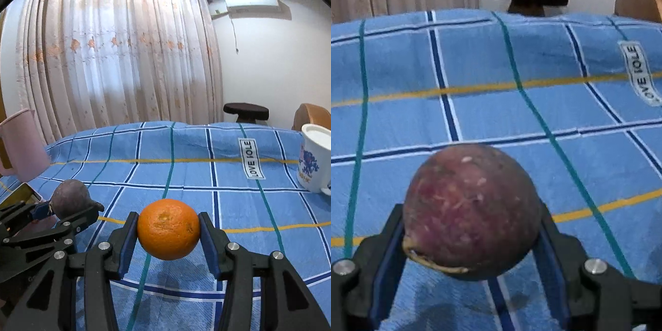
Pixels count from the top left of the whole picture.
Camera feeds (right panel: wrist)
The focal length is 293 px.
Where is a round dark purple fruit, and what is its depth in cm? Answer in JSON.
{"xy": [471, 209], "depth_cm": 8.3}
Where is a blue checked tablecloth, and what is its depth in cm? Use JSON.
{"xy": [431, 107], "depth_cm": 27.1}
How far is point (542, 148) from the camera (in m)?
0.224
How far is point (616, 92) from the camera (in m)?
0.289
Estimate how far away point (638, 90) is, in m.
0.297
